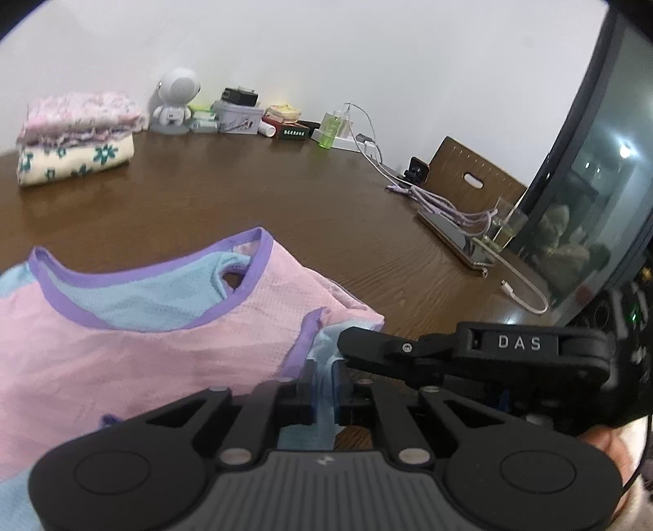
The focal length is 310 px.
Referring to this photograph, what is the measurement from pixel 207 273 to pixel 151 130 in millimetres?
451

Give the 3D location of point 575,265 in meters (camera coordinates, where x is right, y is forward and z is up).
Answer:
(1.976, 1.804, 0.242)

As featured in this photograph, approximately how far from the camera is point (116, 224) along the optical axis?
22.9 centimetres

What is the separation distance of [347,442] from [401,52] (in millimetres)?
1156

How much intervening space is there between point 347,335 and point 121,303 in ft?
0.489

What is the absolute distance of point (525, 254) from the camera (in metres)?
2.099

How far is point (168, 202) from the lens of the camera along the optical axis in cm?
28.3

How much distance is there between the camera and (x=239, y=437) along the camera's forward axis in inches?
2.60

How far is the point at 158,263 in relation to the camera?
215mm

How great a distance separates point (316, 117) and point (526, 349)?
0.877 m

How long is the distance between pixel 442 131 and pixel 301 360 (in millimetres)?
1418

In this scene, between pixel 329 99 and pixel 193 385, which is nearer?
pixel 193 385

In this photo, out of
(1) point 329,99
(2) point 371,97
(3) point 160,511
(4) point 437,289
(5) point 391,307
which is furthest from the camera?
(2) point 371,97

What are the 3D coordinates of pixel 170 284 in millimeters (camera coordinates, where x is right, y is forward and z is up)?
(-110, 195, 8)

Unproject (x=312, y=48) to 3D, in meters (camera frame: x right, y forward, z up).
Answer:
(-0.036, 0.600, 0.646)

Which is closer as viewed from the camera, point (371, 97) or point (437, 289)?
point (437, 289)

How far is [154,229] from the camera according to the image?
0.801ft

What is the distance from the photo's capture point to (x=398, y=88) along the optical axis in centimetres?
91.5

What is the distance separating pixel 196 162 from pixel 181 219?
178mm

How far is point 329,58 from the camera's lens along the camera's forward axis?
654 mm

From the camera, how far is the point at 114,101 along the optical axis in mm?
262

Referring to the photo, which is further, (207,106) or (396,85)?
(396,85)

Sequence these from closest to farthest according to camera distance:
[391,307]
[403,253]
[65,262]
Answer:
1. [65,262]
2. [391,307]
3. [403,253]
